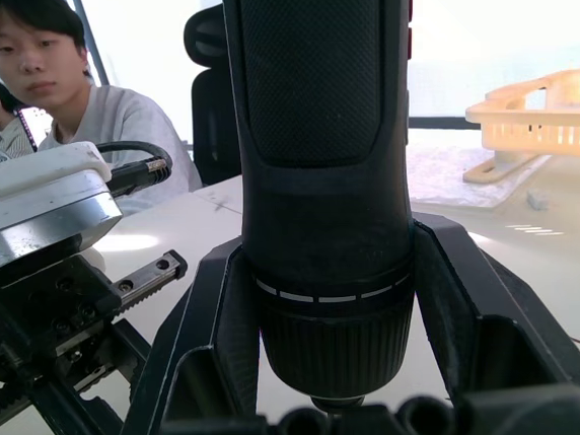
the point at x=76, y=409 camera depth - 129 mm
the point at x=101, y=329 camera depth - 142 mm
the point at x=349, y=78 camera depth - 65 mm
the point at x=93, y=107 camera depth - 884 mm
the point at x=338, y=348 camera depth - 84 mm
the point at x=348, y=275 camera depth - 77 mm
measured depth of the point at x=460, y=195 - 453 mm
the point at x=348, y=275 / the point at x=76, y=409 distance - 109 mm
